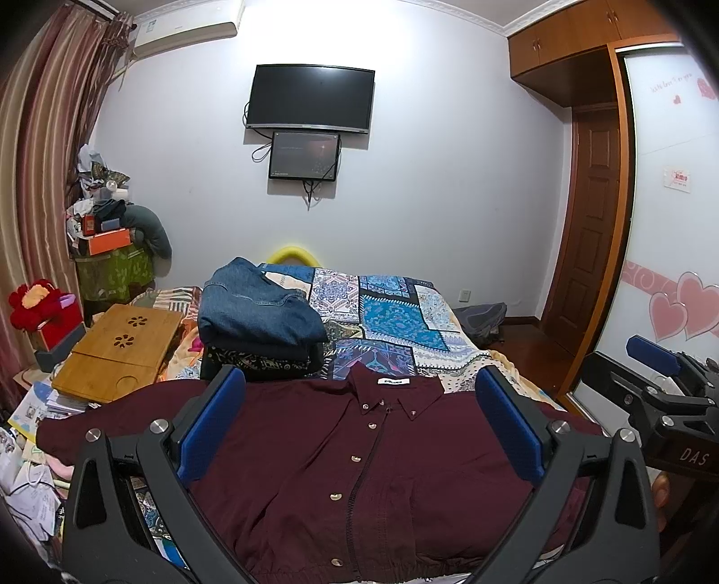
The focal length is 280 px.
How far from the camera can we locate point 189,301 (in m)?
1.03

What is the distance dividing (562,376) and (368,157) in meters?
1.92

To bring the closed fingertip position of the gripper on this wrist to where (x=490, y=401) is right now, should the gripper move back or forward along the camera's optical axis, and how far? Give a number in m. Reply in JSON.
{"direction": "back", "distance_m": 0.037}

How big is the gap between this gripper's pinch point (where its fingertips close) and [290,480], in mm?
260

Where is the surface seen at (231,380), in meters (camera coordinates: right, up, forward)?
(-0.052, -0.036, 0.098)

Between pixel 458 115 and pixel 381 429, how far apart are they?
6.180 feet

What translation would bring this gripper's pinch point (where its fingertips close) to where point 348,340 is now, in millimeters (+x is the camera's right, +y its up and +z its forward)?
(-29, -88, 529)

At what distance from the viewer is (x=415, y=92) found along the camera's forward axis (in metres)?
1.42

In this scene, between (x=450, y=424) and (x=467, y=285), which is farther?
(x=467, y=285)

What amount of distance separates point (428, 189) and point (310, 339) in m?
1.48

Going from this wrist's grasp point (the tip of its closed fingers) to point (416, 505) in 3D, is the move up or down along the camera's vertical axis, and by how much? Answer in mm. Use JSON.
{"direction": "down", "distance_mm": 184}

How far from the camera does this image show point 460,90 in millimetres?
1437

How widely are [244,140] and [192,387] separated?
149.0 cm

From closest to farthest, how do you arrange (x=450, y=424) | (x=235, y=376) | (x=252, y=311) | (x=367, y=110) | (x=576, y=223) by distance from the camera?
(x=235, y=376) → (x=450, y=424) → (x=252, y=311) → (x=367, y=110) → (x=576, y=223)

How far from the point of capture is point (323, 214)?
63.96 inches

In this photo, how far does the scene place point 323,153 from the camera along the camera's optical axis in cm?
143.0

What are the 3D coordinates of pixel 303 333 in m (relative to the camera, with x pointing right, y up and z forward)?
(-0.103, -0.078, 0.487)

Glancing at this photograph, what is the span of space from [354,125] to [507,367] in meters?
1.45

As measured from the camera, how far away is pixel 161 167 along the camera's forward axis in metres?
1.32

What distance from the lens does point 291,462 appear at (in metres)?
0.31

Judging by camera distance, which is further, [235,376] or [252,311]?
[252,311]

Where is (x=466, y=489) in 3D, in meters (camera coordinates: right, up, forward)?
(0.122, -0.228, 0.237)

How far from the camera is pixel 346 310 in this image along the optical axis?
878 mm

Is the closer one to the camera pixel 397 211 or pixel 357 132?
pixel 357 132

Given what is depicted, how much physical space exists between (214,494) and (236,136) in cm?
172.7

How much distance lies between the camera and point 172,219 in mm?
1449

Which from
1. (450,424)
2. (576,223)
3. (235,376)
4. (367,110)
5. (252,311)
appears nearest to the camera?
(235,376)
